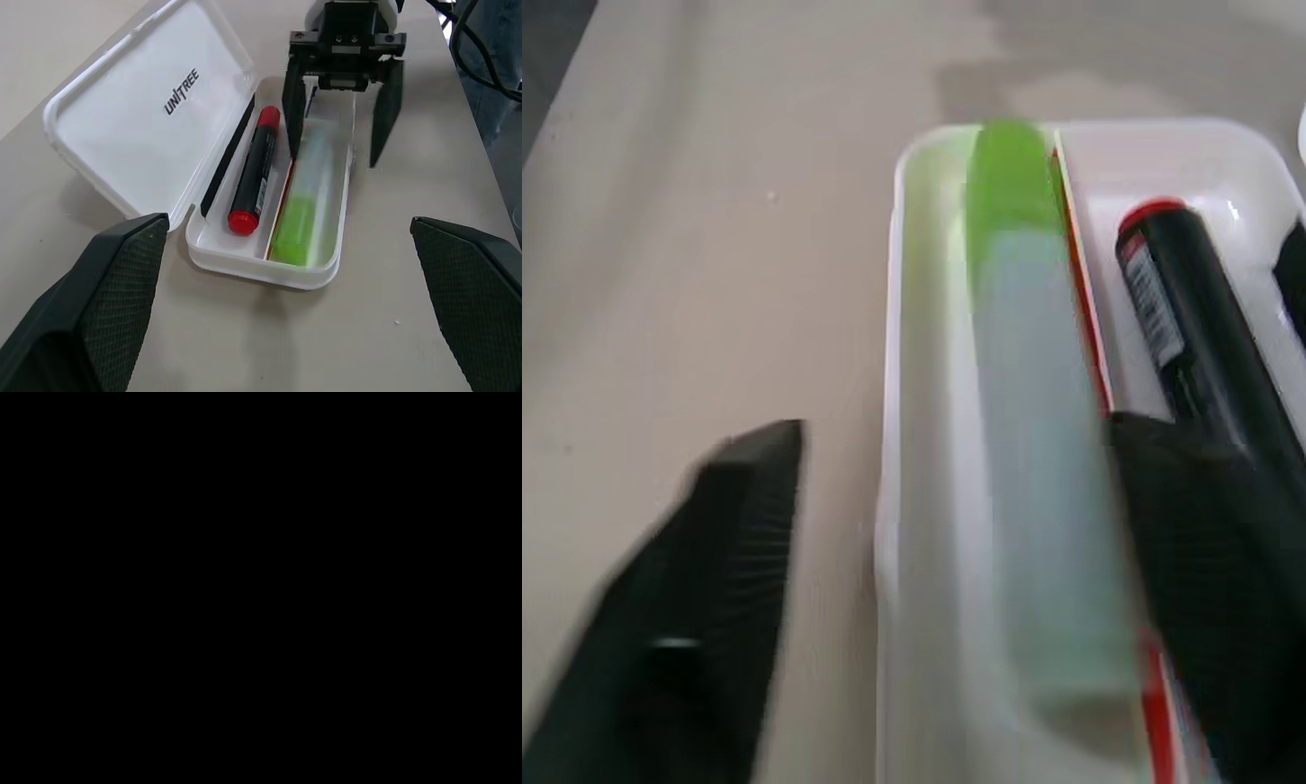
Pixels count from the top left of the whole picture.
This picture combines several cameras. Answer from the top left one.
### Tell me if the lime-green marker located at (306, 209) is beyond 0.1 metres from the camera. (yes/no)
yes

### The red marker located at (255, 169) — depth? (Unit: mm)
244 millimetres

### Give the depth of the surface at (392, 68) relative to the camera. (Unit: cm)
22.3 centimetres

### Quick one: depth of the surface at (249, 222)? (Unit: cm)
21.7 centimetres

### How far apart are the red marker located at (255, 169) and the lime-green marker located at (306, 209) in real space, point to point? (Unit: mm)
46 millimetres

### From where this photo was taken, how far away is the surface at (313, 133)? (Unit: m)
0.281 metres

